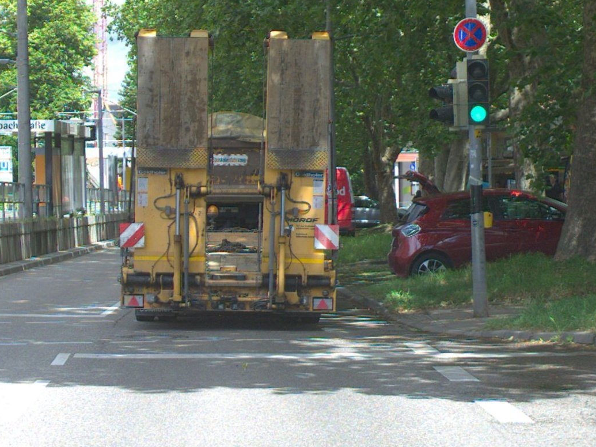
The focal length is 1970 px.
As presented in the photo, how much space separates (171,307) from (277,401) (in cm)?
789

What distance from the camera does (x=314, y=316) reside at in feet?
75.8

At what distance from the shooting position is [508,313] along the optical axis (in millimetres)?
25279

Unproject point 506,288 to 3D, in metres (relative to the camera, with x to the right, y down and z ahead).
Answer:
(2.85, 0.88, 27.06)

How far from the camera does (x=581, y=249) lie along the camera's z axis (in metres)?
28.6

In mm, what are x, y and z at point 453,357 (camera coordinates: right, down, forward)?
(1518, 1296, 19310)

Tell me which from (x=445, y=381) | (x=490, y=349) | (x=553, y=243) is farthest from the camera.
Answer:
(x=553, y=243)

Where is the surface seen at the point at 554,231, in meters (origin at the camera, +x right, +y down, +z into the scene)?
(3.98, 0.13, 30.86)

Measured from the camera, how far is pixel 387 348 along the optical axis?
20292mm

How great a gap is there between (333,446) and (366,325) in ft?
40.7

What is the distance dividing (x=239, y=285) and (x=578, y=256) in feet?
24.1

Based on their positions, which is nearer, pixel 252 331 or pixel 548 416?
pixel 548 416

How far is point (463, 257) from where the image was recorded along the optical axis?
3107 cm

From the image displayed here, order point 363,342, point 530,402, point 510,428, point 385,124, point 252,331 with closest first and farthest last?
point 510,428, point 530,402, point 363,342, point 252,331, point 385,124

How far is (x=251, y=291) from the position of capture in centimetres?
2289

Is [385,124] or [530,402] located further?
[385,124]

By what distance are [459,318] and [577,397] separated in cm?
967

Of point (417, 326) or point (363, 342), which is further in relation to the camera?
point (417, 326)

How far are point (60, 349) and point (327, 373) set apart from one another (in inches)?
138

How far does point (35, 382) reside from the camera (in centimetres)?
1631

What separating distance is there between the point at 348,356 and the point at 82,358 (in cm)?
260

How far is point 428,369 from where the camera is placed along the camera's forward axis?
1794cm

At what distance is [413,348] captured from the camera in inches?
799
